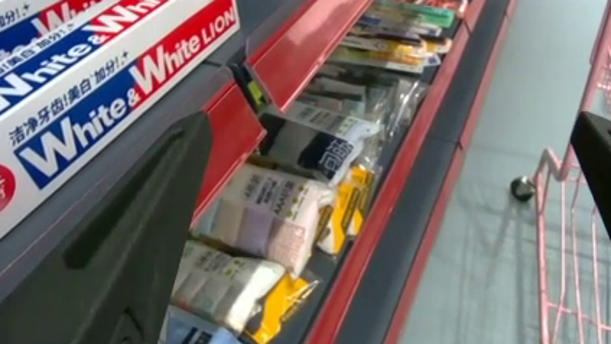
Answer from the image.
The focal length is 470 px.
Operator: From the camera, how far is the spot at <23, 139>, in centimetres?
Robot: 20.4 centimetres
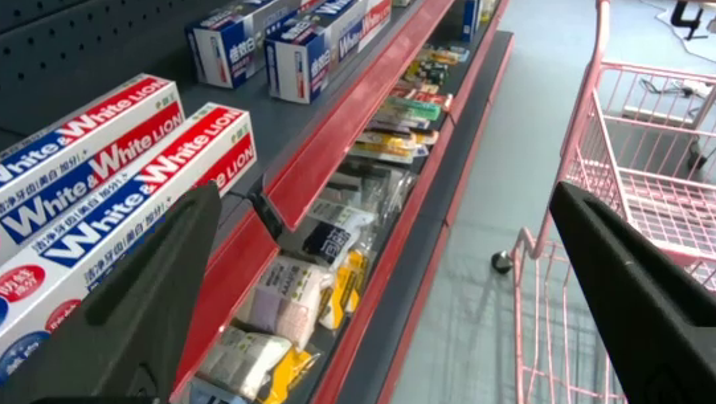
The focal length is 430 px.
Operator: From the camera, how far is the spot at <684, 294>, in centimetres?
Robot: 8.4 centimetres
